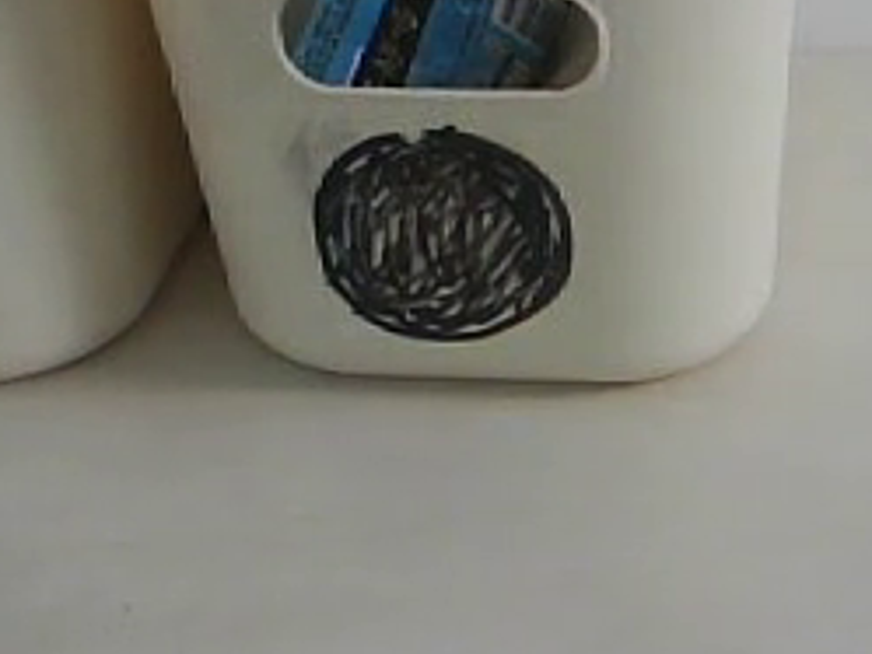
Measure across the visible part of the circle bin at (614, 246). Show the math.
Physical size ~ 15.7 cm
Opposite edges: (159, 20), (793, 20)
Size in pixels = 793 - 159 = 634 px
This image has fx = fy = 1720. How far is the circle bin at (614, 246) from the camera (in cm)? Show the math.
Distance from the camera = focal length * physical size / size in pixels = 1720 * 15.7 / 634 = 42.6 cm
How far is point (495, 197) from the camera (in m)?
0.44
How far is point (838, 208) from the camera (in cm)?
56.6
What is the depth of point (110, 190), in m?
0.47
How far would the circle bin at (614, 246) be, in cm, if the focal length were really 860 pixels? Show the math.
Distance from the camera = focal length * physical size / size in pixels = 860 * 15.7 / 634 = 21.3 cm
